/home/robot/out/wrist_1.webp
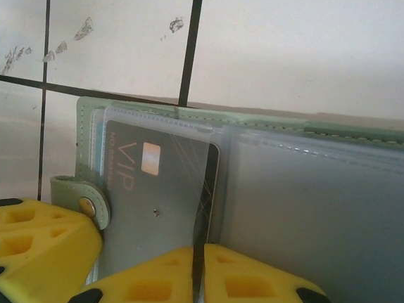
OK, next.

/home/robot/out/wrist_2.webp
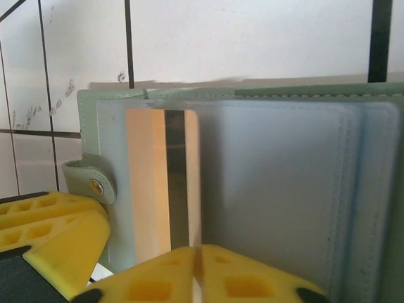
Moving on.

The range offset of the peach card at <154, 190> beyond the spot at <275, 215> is 3 cm.
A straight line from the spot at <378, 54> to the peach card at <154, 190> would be 9 cm long.
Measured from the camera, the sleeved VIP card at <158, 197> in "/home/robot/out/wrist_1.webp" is 10 cm away.
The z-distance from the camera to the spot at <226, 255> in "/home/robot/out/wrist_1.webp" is 8 cm.
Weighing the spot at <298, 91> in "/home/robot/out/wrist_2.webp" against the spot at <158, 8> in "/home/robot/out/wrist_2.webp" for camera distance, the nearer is the spot at <298, 91> in "/home/robot/out/wrist_2.webp".
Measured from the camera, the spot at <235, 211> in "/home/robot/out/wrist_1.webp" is 8 cm away.
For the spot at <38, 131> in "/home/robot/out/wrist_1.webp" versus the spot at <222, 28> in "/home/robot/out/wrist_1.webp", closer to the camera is the spot at <222, 28> in "/home/robot/out/wrist_1.webp".
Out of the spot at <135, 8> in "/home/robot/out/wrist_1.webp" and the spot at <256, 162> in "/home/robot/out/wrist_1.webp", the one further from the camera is the spot at <135, 8> in "/home/robot/out/wrist_1.webp".
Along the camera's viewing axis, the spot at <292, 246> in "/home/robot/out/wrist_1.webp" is 8 cm out.
